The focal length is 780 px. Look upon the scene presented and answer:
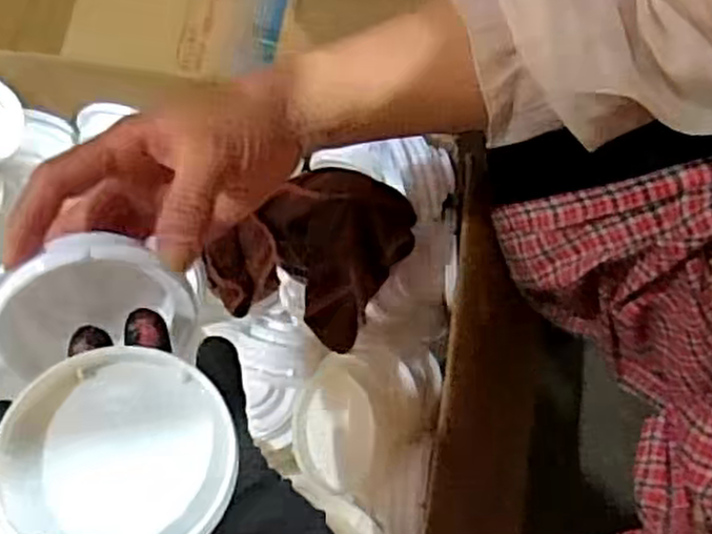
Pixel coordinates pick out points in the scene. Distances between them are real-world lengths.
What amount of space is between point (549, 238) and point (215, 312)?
28.5cm

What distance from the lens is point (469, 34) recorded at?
0.396 m

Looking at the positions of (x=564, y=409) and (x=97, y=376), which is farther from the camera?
(x=564, y=409)

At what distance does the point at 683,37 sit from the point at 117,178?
0.281m

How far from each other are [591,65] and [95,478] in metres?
0.299

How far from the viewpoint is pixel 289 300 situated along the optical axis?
0.579 metres

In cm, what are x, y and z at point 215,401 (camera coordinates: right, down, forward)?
(-5.8, 5.6, 33.2)

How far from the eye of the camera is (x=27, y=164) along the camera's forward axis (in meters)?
0.712

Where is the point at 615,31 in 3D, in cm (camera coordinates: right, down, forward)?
(13.2, -12.0, 38.2)

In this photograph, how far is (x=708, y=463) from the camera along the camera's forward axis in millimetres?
436

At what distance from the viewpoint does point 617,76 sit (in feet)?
1.271

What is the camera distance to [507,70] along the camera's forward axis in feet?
1.325

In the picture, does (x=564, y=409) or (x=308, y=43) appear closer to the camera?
(x=564, y=409)

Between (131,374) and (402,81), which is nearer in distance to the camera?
(131,374)

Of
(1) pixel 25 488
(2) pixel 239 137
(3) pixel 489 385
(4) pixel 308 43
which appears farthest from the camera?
(4) pixel 308 43

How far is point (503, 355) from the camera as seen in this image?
2.771ft

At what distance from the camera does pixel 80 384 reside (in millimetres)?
341

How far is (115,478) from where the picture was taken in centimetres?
32.3

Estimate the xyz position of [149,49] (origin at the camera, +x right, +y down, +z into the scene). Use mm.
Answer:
(-298, -318, 1170)

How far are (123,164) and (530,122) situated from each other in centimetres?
21.4

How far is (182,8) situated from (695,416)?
934mm

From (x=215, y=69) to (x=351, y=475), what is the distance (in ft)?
2.060

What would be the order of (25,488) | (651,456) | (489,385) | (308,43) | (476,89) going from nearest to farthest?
(25,488) → (476,89) → (651,456) → (489,385) → (308,43)
